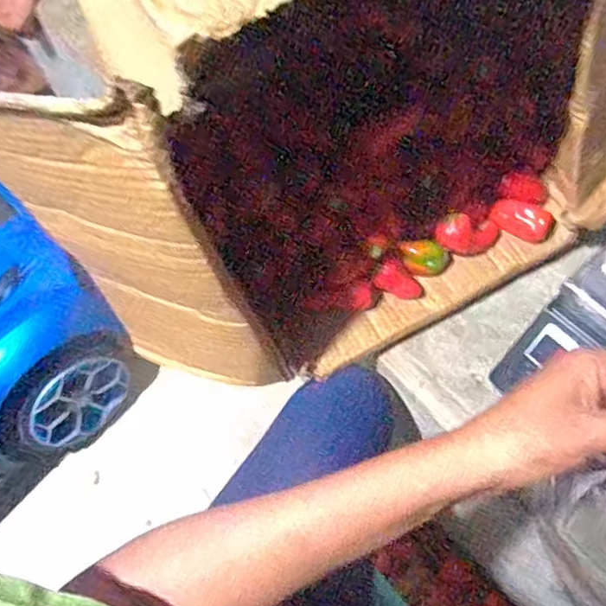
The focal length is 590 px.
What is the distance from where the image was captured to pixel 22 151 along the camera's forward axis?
41.8cm

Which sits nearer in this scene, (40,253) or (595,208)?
(595,208)

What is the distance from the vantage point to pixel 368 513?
0.31 m

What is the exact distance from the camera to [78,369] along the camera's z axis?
999 mm

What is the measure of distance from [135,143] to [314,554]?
0.853 ft

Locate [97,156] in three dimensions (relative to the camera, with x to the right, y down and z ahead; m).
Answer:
(-0.123, -0.087, 0.385)

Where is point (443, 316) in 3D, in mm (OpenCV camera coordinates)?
(160, 18, 649)

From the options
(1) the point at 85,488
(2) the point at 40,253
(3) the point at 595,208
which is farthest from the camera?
(1) the point at 85,488

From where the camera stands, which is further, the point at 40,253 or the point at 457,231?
the point at 40,253

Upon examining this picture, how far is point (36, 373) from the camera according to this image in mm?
956

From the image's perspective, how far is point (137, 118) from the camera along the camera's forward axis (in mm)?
355

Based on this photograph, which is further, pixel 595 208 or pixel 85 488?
pixel 85 488

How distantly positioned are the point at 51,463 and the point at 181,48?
3.210ft

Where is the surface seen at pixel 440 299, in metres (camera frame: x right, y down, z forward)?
(0.155, -0.001, 0.647)

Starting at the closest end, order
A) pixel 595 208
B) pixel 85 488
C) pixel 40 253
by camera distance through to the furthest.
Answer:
pixel 595 208 < pixel 40 253 < pixel 85 488

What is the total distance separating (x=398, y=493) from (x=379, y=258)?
0.35 m

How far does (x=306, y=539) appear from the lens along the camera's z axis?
0.32 metres

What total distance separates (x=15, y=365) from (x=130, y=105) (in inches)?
28.06

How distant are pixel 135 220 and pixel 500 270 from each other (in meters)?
0.41

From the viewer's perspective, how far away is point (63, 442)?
3.539 ft

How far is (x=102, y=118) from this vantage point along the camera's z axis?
356 millimetres

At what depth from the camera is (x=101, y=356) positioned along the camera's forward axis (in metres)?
1.02
